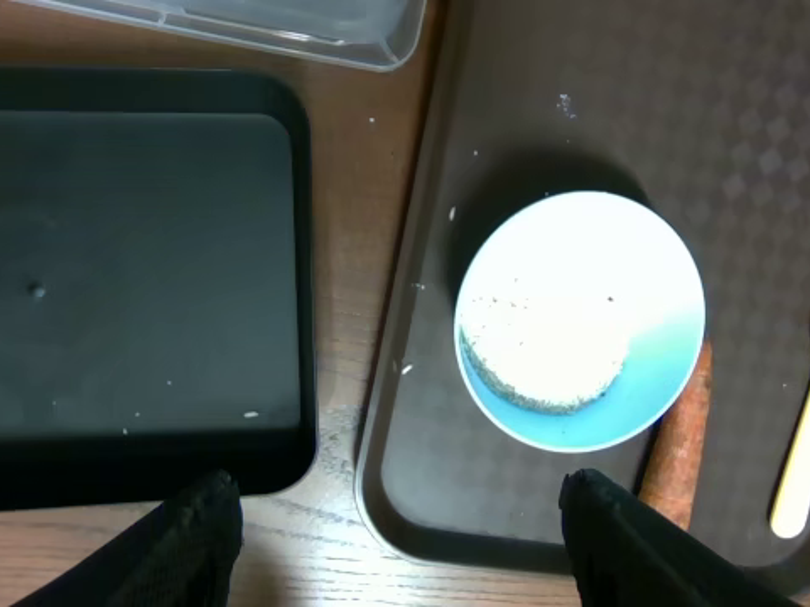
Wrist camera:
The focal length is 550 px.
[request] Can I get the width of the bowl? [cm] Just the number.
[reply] 11.7
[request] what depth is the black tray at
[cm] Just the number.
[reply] 26.2
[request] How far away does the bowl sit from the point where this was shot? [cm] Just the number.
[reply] 27.1
